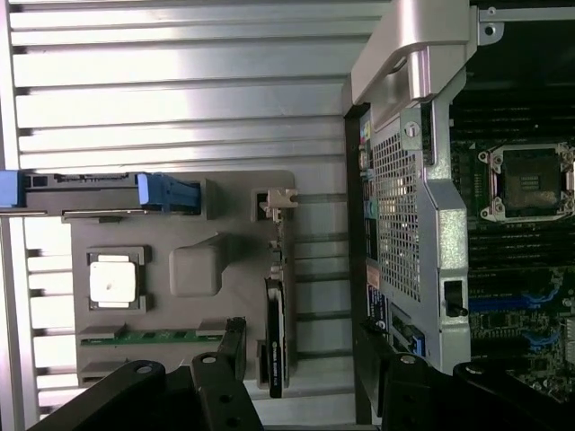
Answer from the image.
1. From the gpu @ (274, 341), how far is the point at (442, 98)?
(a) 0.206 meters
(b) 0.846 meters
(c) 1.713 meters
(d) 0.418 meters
a
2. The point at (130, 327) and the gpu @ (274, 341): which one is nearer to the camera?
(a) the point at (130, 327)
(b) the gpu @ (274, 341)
b
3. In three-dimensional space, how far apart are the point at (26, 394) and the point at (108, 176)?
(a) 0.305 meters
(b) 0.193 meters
a
